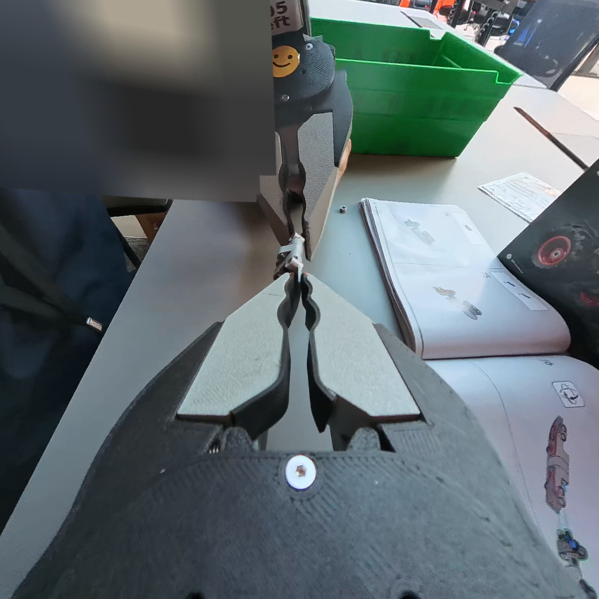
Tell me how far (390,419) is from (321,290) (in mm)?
64

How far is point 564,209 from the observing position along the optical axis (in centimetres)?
20.0

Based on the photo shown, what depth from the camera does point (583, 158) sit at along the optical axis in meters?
0.420

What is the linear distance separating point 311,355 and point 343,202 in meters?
0.258

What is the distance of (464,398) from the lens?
0.159m

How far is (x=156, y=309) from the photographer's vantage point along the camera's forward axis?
19.9 centimetres

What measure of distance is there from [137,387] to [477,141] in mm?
583

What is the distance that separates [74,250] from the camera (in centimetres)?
24.0

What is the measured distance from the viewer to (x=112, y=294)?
0.904 feet

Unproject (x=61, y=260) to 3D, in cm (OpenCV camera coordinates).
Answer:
(-21.2, -3.5, 22.4)

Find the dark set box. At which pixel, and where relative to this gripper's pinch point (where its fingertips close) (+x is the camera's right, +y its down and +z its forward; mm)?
[567, 253], offset (214, -23, 47)

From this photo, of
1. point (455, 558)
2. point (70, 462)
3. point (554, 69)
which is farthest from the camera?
point (554, 69)

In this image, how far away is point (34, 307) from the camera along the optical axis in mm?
189

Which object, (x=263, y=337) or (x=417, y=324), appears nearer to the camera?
(x=263, y=337)

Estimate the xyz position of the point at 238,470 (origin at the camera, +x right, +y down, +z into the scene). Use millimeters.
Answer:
(-12, 34, 50)

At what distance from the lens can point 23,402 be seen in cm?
18.6

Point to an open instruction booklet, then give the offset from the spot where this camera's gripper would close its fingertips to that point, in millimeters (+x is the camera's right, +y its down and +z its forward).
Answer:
[453,275], offset (145, -8, 82)

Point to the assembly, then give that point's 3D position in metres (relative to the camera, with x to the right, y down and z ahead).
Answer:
(289, 256), at (-0.006, -0.027, 0.157)

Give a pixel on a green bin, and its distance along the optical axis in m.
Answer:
(421, 97), 0.305 m

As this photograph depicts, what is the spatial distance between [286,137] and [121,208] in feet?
1.092
